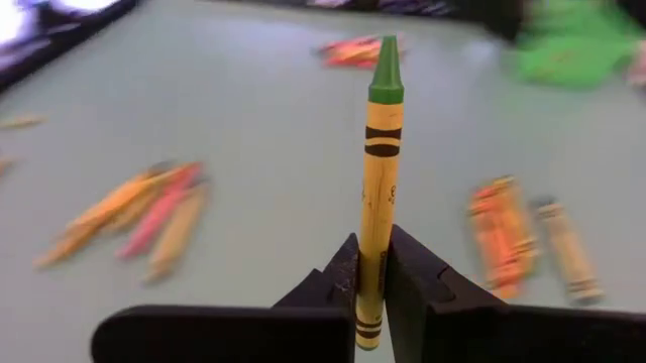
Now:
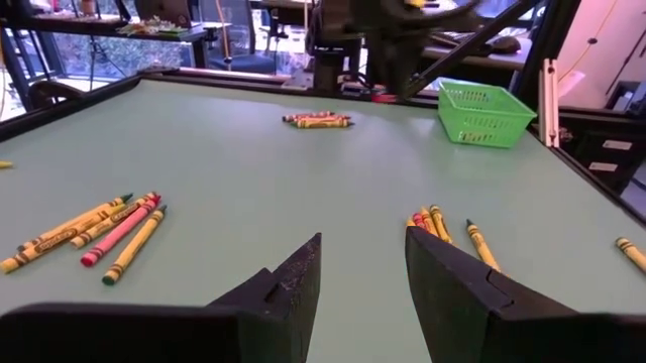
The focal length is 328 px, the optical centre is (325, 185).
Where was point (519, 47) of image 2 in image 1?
out of view
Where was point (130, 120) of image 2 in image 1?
[147, 52]
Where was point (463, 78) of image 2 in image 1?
out of view
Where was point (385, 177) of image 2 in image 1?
[445, 132]
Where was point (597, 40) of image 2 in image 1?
out of view
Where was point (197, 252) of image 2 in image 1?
[246, 237]
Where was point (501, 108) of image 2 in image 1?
[590, 29]
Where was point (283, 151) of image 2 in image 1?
[325, 95]
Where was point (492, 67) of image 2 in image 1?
out of view
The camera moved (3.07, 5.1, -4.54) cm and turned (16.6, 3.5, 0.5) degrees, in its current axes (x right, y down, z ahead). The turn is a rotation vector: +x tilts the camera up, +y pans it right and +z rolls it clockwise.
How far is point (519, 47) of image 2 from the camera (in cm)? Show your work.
Same point in image 1: out of view, so can't triangulate
Depth ~ 84.9 cm
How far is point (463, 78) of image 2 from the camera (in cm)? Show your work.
Same point in image 1: out of view, so can't triangulate
Depth ~ 81.9 cm
